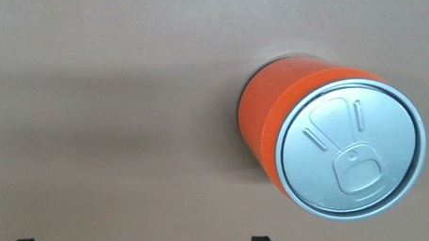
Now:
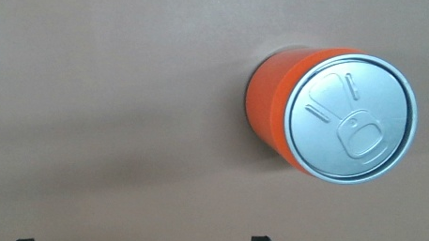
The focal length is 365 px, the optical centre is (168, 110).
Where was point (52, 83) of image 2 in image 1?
[32, 54]
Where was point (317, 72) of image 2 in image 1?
[324, 93]
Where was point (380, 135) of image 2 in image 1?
[379, 173]
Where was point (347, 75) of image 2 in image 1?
[356, 102]
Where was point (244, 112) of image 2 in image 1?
[236, 117]
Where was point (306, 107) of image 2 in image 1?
[304, 130]
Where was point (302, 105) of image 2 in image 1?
[300, 127]
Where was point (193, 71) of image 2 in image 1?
[188, 64]
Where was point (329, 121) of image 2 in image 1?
[326, 149]
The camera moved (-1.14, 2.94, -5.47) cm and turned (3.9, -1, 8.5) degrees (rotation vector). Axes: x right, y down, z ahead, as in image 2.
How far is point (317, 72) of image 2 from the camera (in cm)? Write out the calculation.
In image 1: (324, 93)
Lens distortion: small
Corrected for the turn = (324, 93) rotated by (-3.9, 1, -8.5) degrees = (329, 94)
Parallax in y = 94 − 72 = 22 px
Pixels from centre = 94 − 110 = -16 px
Depth = (focal length × move down − pixels from centre × move ahead) ÷ parallax = (365 × 2.94 − (-16) × (-5.47)) ÷ 22 = (1073.1 − 87.52) ÷ 22 = 985.58 ÷ 22 = 44.8 cm
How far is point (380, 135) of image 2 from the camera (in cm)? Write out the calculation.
In image 1: (379, 173)
Lens distortion: small
Corrected for the turn = (379, 173) rotated by (-3.9, 1, -8.5) degrees = (399, 166)
Parallax in y = 166 − 135 = 31 px
Pixels from centre = 166 − 110 = 56 px
Depth = (focal length × move down − pixels from centre × move ahead) ÷ parallax = (365 × 2.94 − 56 × (-5.47)) ÷ 31 = (1073.1 − (-306.32)) ÷ 31 = 1379.42 ÷ 31 = 44.5 cm
